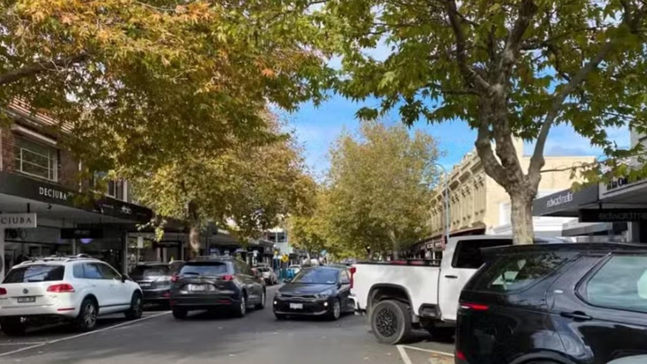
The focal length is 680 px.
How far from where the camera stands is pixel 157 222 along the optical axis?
31891 millimetres

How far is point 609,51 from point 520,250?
4313 millimetres

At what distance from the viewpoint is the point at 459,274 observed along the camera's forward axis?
1144 cm

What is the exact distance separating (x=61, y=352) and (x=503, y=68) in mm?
8886

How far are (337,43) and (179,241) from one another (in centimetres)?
3462

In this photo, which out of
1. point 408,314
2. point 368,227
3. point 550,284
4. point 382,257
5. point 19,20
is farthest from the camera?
point 382,257

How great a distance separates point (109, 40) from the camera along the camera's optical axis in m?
9.16

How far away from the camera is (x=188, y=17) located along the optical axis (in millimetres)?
9922

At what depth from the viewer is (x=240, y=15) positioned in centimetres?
1020

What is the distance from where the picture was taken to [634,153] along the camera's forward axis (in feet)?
32.9

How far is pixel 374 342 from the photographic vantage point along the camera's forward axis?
12883 millimetres

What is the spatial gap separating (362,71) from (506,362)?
5.84 m

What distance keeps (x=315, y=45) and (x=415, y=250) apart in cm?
6815

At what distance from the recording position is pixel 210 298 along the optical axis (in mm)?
17703

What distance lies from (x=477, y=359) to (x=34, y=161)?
67.9 ft

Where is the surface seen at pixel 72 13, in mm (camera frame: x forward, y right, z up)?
(9141, -3392, 2274)

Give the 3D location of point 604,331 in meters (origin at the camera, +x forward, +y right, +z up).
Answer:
(5.44, 2.25, -1.20)

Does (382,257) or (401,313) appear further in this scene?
(382,257)

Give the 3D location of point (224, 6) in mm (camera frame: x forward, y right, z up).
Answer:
(11195, -1641, 2902)

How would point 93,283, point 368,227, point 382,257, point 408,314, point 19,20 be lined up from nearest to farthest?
point 19,20
point 408,314
point 93,283
point 368,227
point 382,257

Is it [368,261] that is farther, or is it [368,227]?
[368,227]

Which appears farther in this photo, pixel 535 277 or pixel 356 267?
pixel 356 267

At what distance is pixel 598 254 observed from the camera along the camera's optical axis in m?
5.87
